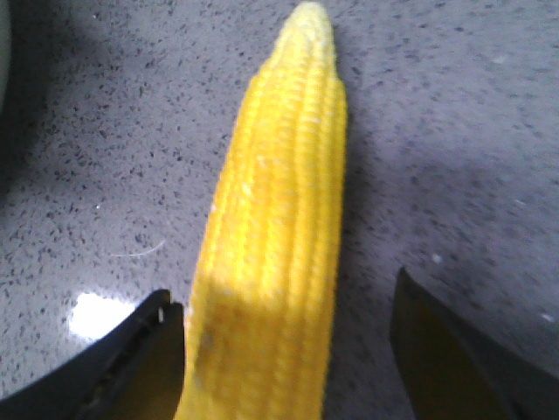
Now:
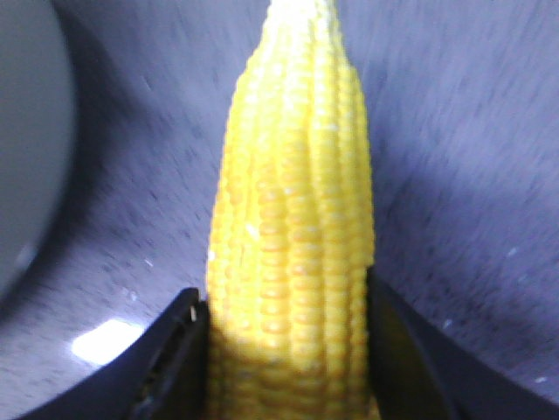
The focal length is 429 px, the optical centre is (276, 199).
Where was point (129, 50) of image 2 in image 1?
out of view
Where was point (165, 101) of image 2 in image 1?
[114, 31]
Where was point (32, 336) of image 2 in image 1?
out of view
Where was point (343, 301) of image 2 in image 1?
moved
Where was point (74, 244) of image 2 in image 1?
[14, 190]
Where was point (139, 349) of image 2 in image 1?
on the gripper
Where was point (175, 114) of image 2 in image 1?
[125, 45]
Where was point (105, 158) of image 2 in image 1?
[47, 96]
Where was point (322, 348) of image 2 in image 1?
moved
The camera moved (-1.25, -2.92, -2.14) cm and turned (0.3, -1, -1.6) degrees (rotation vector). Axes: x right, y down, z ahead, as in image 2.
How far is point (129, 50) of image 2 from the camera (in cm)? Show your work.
In image 1: out of view, so can't triangulate
Estimated depth ≈ 24.0 cm
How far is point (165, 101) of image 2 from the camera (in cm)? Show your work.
In image 1: (114, 31)
Lens distortion: small
Without the rotation = (114, 31) rotated by (-0.3, 1, 1.6) degrees = (127, 30)
Disparity in y = 30 - 101 = -71 px
Pixels from centre = 30 - 199 = -169 px
Depth = (focal length · move down - pixels from centre · move ahead) / disparity = (429 · (-2.92) - (-169) · (-2.14)) / (-71) = (-1252.68 - 361.66) / (-71) = -1614.34 / (-71) = 22.7 cm
